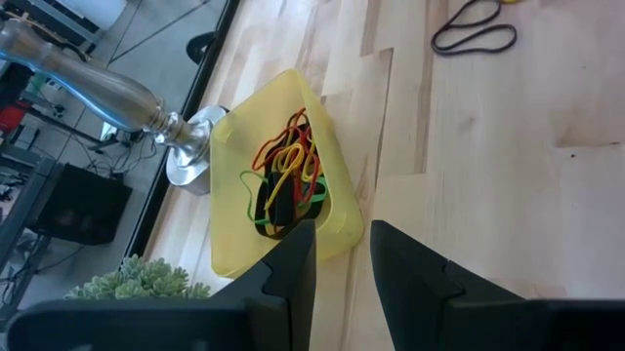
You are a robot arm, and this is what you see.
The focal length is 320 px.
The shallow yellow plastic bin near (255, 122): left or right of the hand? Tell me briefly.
Left for the shallow yellow plastic bin near (255, 122).
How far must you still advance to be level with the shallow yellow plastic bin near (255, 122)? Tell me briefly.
About 27.0cm along the axis.
